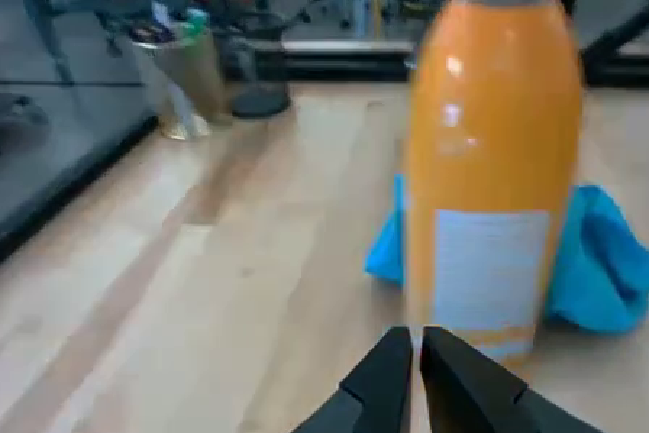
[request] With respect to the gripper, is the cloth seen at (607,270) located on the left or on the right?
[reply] Confirmed: right.
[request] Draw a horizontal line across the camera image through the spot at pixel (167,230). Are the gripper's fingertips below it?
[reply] Yes.
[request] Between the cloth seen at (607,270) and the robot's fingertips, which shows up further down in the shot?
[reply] The robot's fingertips are further down in the shot.
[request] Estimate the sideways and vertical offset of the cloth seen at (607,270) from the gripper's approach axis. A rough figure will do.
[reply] Move 5 inches to the right and 2 inches down.
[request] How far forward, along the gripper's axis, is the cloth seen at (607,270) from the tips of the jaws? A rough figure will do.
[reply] About 7 inches, forward only.
